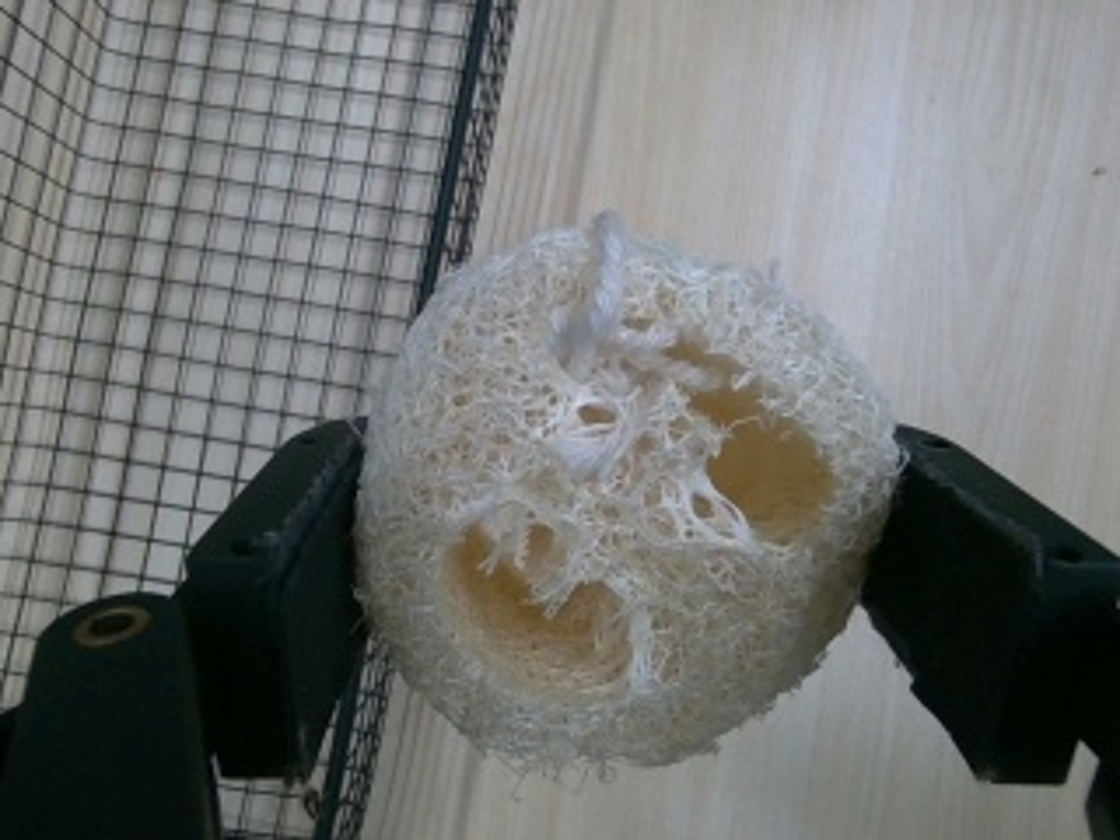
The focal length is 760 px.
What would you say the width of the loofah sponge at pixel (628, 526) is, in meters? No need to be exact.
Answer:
0.06m
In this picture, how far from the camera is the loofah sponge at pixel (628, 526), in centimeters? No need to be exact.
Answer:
8cm
